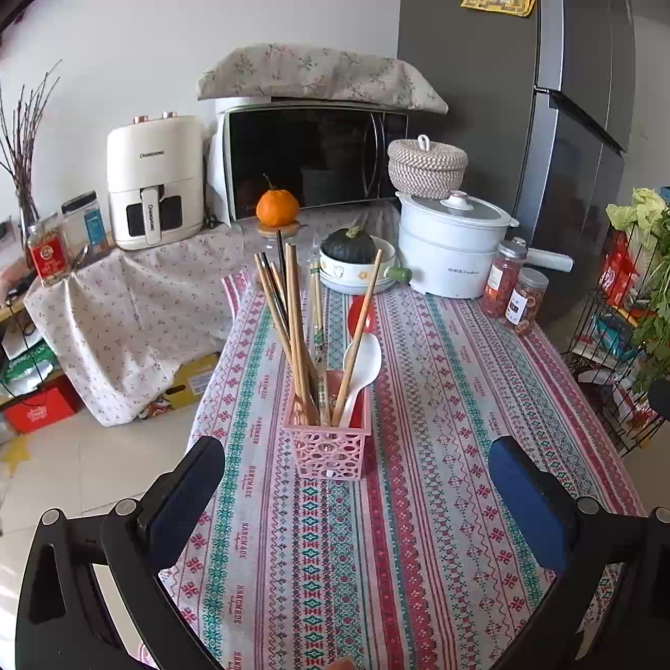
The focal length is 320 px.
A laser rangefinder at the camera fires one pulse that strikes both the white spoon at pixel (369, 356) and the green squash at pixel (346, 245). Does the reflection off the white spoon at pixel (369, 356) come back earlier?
yes
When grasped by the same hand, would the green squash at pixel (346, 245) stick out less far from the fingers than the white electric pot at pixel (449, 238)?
yes
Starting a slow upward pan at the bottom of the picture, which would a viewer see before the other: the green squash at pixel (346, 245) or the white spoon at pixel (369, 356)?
the white spoon
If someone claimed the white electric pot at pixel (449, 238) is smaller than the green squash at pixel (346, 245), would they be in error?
yes
